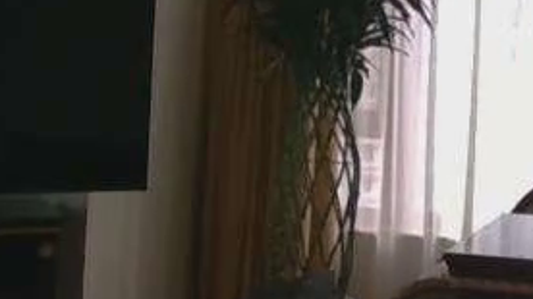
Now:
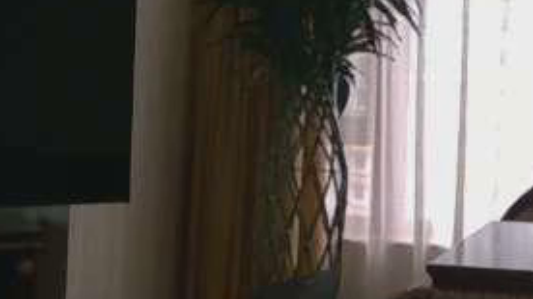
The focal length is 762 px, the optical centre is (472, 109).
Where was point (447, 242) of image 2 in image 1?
[456, 234]
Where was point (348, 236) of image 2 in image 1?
[359, 227]
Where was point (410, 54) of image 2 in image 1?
[422, 49]
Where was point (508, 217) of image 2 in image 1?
[518, 210]
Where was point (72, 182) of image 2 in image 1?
[91, 169]
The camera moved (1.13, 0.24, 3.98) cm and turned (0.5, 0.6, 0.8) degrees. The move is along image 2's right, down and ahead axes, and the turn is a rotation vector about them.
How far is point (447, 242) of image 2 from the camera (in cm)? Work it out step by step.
Same point in image 1: (456, 234)
Lens distortion: small
Corrected for the turn = (456, 234) rotated by (-0.5, -0.6, -0.8) degrees = (450, 241)
Disparity in x = 450 - 447 = 3 px, too small to triangulate
Depth by eye: about 311.9 cm
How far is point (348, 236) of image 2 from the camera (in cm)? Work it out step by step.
Same point in image 1: (359, 227)
Lens distortion: small
Corrected for the turn = (359, 227) rotated by (-0.5, -0.6, -0.8) degrees = (352, 236)
Disparity in x = 352 - 348 = 4 px, too small to triangulate
Depth by eye: about 321.0 cm
